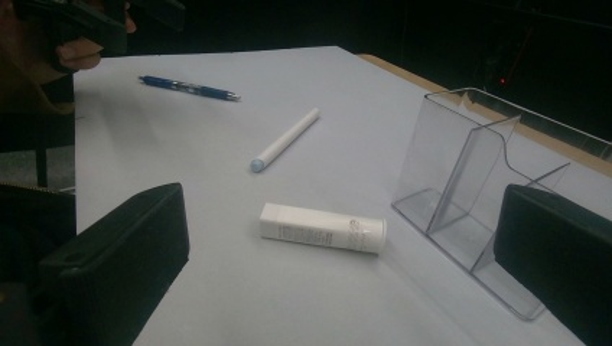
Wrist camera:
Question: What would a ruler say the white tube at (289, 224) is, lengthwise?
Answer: 8.7 cm

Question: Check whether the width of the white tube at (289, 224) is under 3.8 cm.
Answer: yes

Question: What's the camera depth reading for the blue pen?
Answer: 43.0 cm

